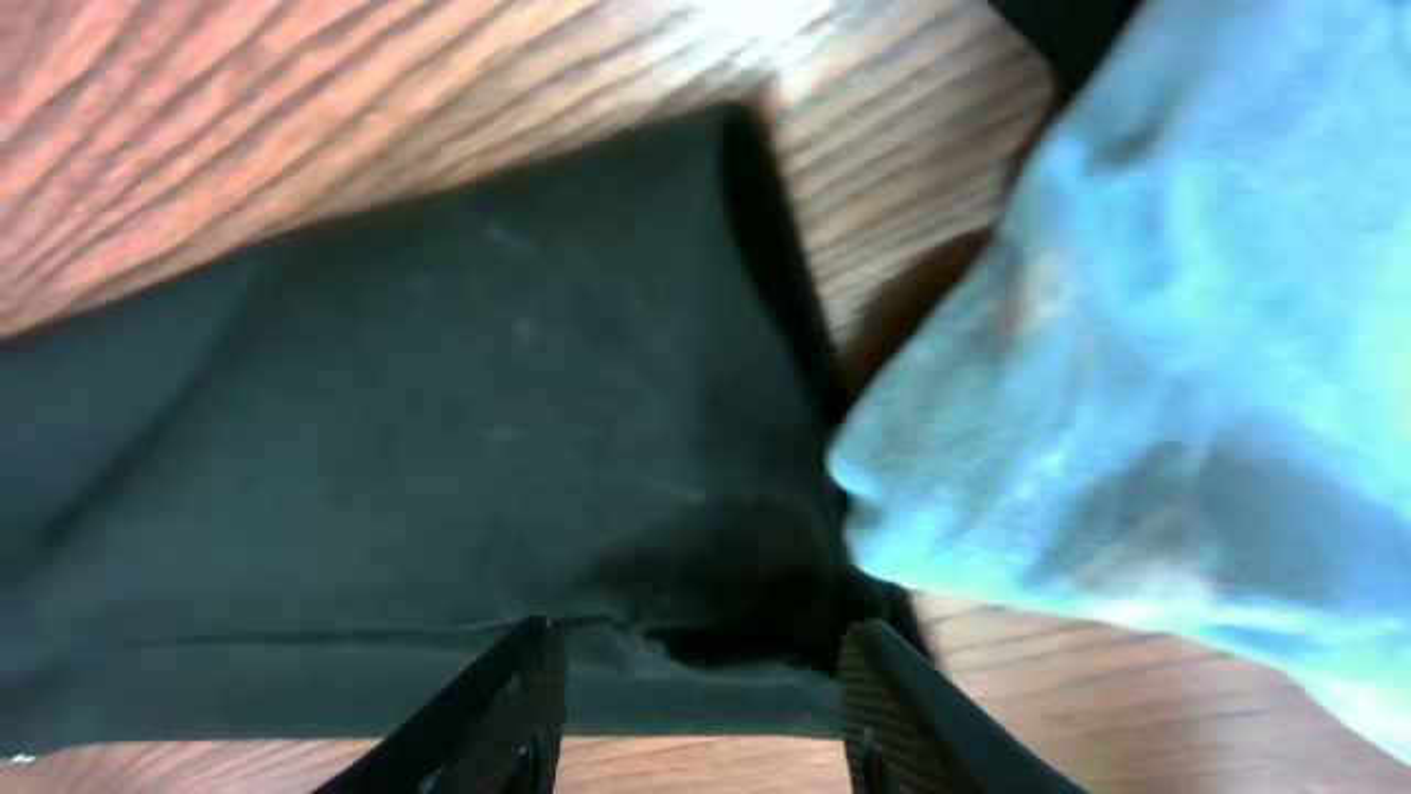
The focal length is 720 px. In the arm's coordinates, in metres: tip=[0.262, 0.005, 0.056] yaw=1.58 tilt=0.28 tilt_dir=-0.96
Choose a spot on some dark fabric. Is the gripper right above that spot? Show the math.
Dark fabric: at (457, 417)
Spot straight below the gripper: (771, 403)
Gap right in the picture: about -0.075 m
Gap up in the picture: about -0.017 m
Picture right, in the arm's axes = (cos(yaw), sin(yaw)) = (cos(1.58), sin(1.58)) = (-0.009, 1.000)
Picture up, in the arm's axes = (-sin(yaw), cos(yaw)) = (-1.000, -0.009)
Move = gap right * picture right + gap up * picture up = -0.075 * (-0.009, 1.000) + (-0.017) * (-1.000, -0.009) = (0.018, -0.075) m
New position = tip + move = (0.262, 0.005) + (0.018, -0.075) = (0.280, -0.070) m
Length of the move = sqrt(0.018^2 + (-0.075)^2) = 0.077 m
Lined up (within 0.02 m)? 0.077 >= 0.02, so no
